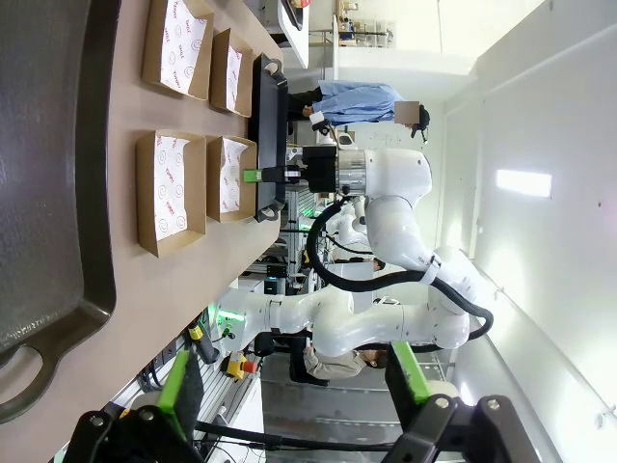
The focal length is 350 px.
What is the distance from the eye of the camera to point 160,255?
0.401 metres

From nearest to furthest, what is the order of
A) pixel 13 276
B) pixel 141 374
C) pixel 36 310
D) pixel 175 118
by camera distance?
pixel 13 276 < pixel 36 310 < pixel 175 118 < pixel 141 374

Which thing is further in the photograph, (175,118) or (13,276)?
(175,118)

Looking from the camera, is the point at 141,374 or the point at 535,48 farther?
the point at 535,48

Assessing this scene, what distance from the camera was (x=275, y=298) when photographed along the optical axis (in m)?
1.006

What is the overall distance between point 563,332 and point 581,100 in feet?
5.423

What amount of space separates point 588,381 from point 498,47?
323.5cm

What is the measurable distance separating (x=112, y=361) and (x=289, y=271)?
2.224 m

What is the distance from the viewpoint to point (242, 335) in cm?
98.4

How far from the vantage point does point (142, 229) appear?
377 millimetres

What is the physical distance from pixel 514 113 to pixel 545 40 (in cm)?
89.3

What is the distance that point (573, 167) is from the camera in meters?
1.934

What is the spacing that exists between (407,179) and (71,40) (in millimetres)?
549

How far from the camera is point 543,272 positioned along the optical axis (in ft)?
7.747

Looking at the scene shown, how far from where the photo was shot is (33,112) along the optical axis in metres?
0.204

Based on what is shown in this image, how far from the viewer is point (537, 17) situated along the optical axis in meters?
2.030

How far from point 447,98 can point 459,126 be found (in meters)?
0.504

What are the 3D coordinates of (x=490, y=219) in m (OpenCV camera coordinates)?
(2.072, -0.211, 3.477)

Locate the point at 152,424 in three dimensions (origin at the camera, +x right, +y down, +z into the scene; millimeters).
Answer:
(-42, 53, 83)

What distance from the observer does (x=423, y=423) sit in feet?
0.269

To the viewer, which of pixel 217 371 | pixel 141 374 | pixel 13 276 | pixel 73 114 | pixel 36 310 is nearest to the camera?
pixel 13 276

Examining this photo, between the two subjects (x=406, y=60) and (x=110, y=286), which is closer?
(x=110, y=286)

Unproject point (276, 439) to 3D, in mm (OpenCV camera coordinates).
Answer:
(-54, 418, 646)
